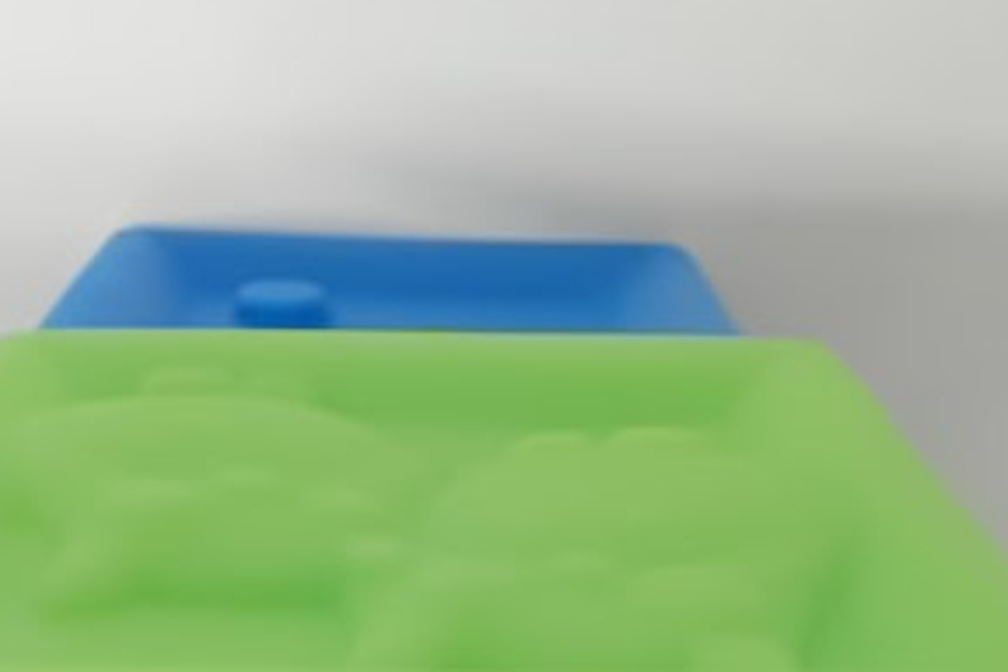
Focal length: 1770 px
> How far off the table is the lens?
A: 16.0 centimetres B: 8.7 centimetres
A
